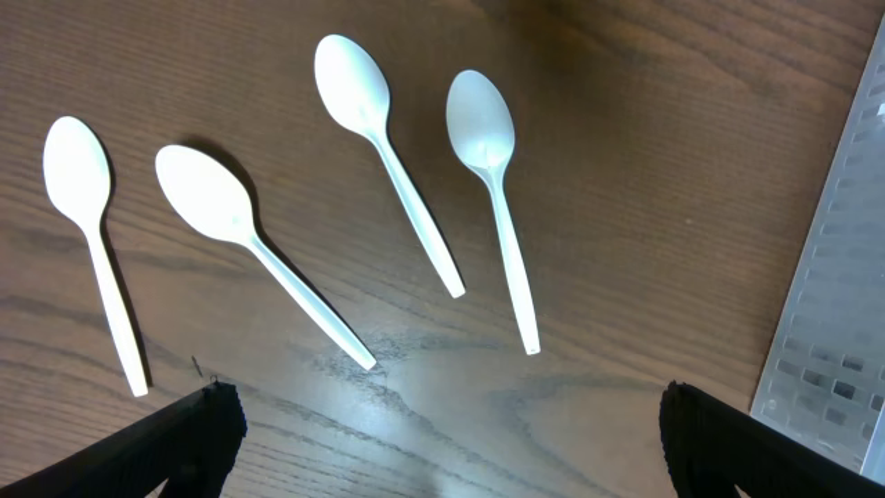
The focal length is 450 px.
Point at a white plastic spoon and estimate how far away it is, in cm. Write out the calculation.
Pixel: (203, 191)
Endpoints: (161, 149), (374, 362)
Apparent size = sqrt((374 - 161)^2 + (362 - 149)^2) = 301 px
Physical size: about 17.5 cm
Distance = focal length * physical size / apparent size = 450 * 17.5 / 301 = 26.2 cm
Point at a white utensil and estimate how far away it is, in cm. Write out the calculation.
Pixel: (354, 94)
Endpoints: (326, 36), (456, 296)
Apparent size = sqrt((456 - 326)^2 + (296 - 36)^2) = 291 px
Physical size: about 16.8 cm
Distance = focal length * physical size / apparent size = 450 * 16.8 / 291 = 26.0 cm
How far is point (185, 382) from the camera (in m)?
0.267
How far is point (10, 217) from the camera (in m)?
0.263
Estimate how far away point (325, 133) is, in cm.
26.1
